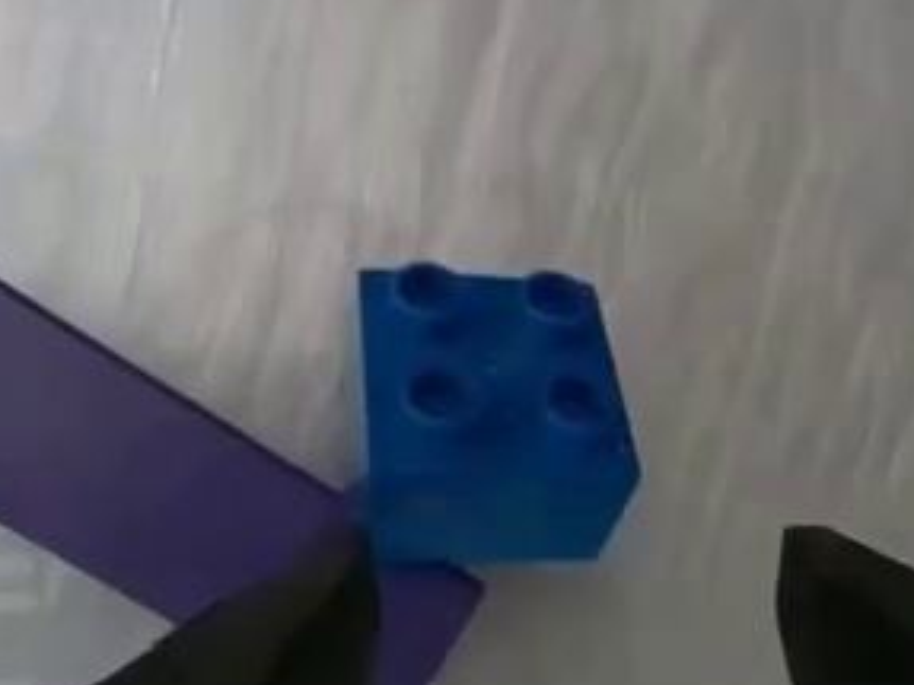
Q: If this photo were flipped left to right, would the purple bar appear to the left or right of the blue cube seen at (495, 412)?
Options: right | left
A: right
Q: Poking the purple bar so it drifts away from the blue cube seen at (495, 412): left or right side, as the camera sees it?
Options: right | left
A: right
